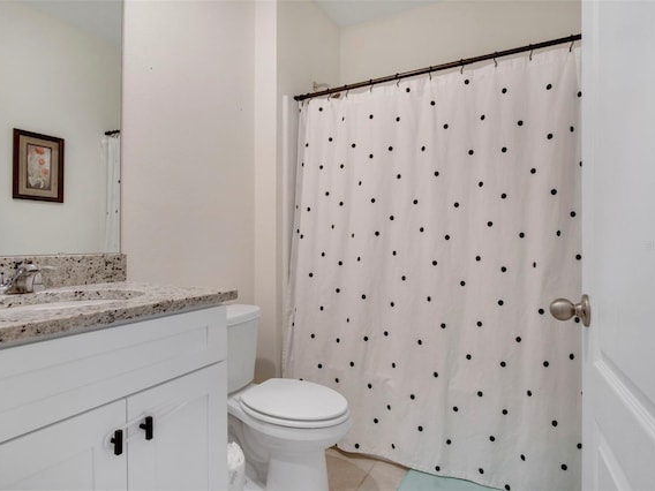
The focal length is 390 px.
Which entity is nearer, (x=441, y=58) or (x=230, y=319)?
(x=230, y=319)

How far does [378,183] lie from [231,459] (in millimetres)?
1309

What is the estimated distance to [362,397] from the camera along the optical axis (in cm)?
192

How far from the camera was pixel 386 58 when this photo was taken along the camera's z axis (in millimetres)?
2467

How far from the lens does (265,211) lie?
2073mm

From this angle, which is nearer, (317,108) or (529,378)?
(529,378)

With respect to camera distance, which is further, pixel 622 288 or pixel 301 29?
pixel 301 29

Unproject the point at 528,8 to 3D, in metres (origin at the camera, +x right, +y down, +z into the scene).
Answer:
(1.06, -1.25, 2.09)

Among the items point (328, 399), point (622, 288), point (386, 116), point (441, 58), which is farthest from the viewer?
point (441, 58)

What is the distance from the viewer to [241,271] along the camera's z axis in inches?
78.7

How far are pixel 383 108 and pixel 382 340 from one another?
1115 mm

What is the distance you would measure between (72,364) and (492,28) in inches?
97.2

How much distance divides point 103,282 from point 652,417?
149cm

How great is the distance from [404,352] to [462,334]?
0.28 m

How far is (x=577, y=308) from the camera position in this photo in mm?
852

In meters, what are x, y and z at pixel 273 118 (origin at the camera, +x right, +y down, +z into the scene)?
(-0.28, -0.67, 2.04)

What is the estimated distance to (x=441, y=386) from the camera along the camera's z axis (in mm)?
1751

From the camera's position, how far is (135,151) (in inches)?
58.5

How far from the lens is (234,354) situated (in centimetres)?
159

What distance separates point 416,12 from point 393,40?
199 mm

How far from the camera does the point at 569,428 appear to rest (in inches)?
60.4

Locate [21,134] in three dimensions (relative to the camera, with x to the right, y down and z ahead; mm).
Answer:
(-954, -347, 1194)

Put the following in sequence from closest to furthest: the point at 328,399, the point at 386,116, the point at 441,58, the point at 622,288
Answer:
the point at 622,288 < the point at 328,399 < the point at 386,116 < the point at 441,58
